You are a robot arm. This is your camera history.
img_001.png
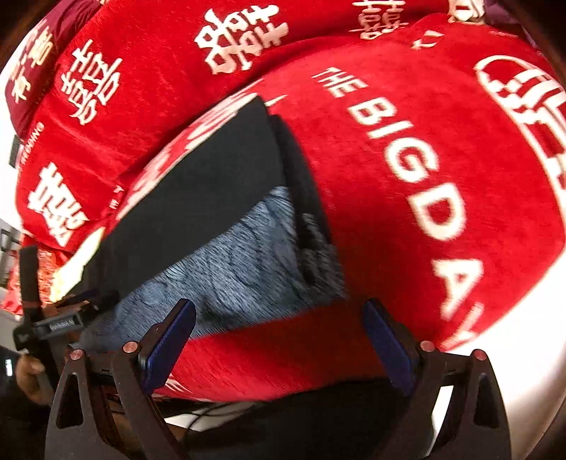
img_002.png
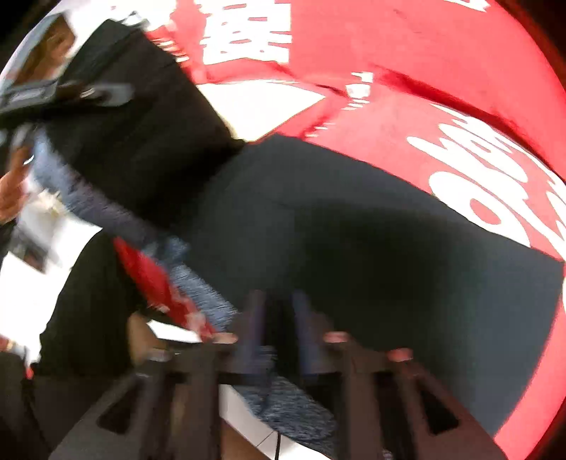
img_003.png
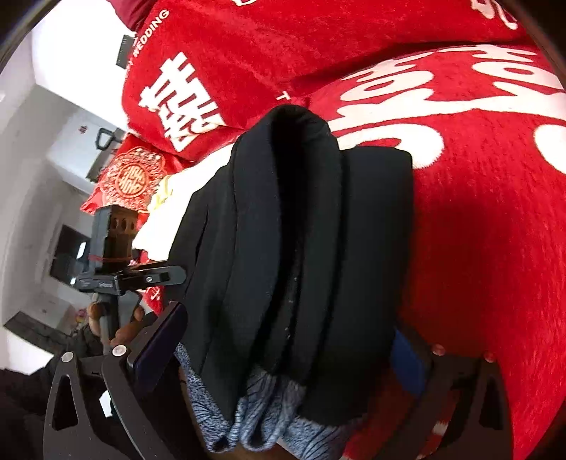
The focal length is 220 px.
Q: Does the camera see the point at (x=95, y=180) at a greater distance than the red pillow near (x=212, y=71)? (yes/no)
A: yes
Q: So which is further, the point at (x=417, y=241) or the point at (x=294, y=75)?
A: the point at (x=294, y=75)
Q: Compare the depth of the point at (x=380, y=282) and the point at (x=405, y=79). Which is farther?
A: the point at (x=405, y=79)
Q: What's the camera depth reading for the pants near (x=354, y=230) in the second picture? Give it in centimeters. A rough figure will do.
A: about 14 centimetres
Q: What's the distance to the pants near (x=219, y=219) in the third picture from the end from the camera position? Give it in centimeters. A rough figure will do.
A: about 13 centimetres
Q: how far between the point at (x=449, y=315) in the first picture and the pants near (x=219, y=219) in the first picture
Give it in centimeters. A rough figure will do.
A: about 15 centimetres
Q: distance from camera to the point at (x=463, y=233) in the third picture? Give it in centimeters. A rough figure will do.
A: about 8 centimetres
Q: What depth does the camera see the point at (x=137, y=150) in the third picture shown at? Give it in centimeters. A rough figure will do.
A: about 71 centimetres
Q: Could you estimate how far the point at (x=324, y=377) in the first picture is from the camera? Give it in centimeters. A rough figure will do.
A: about 11 centimetres
